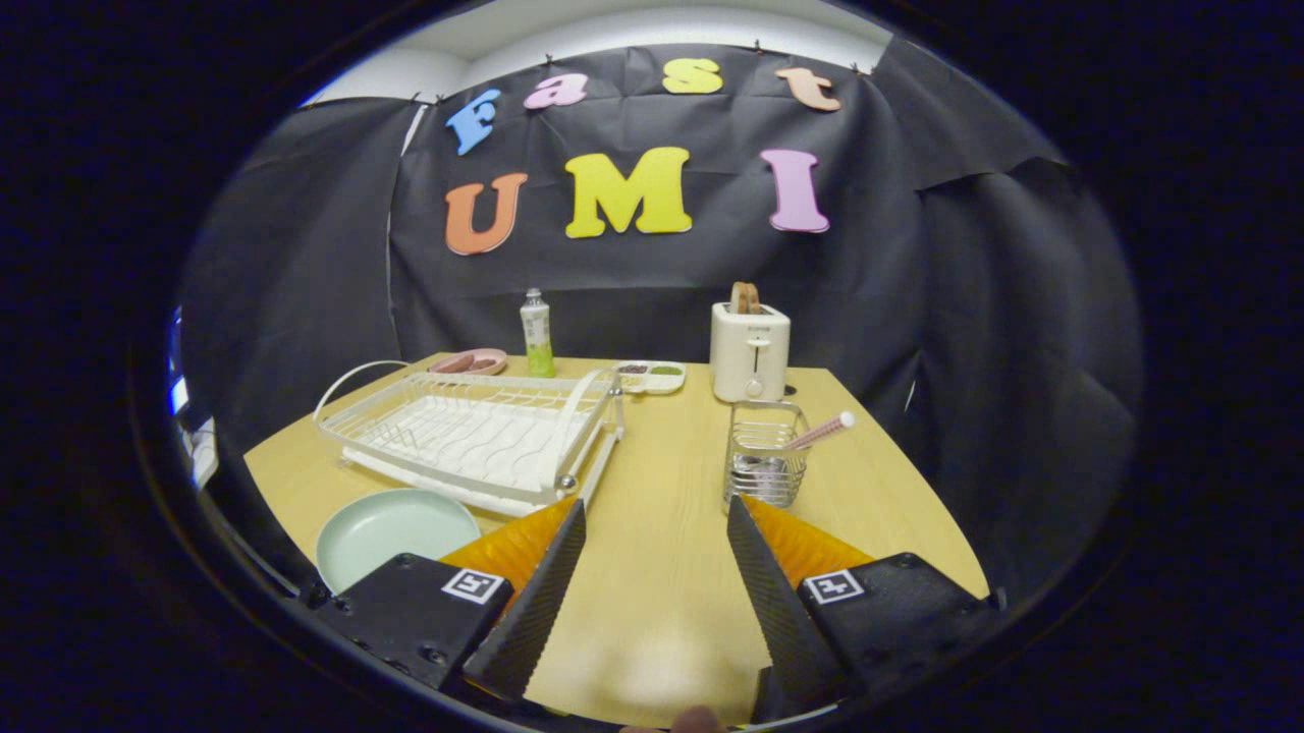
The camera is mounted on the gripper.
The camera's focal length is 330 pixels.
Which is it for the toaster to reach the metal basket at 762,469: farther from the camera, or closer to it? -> Closer
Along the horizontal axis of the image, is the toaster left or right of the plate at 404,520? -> Right
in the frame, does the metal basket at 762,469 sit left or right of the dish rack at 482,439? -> Right
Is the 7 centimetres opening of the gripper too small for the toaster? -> Yes
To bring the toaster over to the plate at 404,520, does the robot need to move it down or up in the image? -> Down
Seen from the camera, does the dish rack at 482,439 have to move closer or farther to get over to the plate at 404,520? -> Closer
